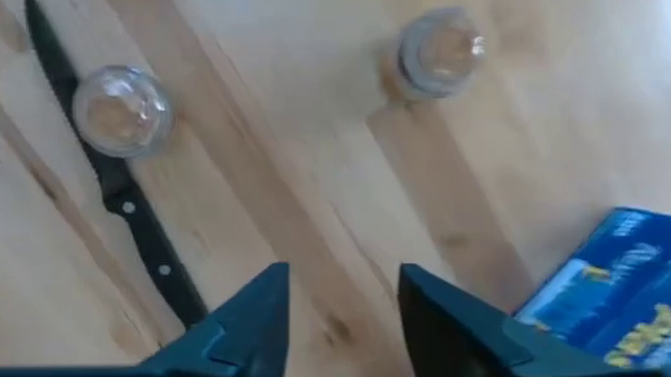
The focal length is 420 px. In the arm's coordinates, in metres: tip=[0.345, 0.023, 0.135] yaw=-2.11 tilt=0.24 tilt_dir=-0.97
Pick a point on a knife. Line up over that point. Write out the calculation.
Knife: at (123, 195)
Spot straight below the gripper: (299, 205)
Offset right in the image ≈ -0.097 m
Offset up in the image ≈ 0.007 m
Image right, in the arm's axes = (cos(yaw), sin(yaw)) = (cos(-2.11), sin(-2.11)) = (-0.513, -0.858)
Image up, in the arm's axes = (-sin(yaw), cos(yaw)) = (0.858, -0.513)
Move = offset right × image right + offset up × image up = -0.097 × (-0.513, -0.858) + 0.007 × (0.858, -0.513) = (0.056, 0.080) m
New position = tip + move = (0.345, 0.023) + (0.056, 0.080) = (0.401, 0.103) m
Length of the move = √(0.056² + 0.080²) = 0.098 m
Lined up already (within 0.02 m)? 0.098 ≥ 0.02, so no
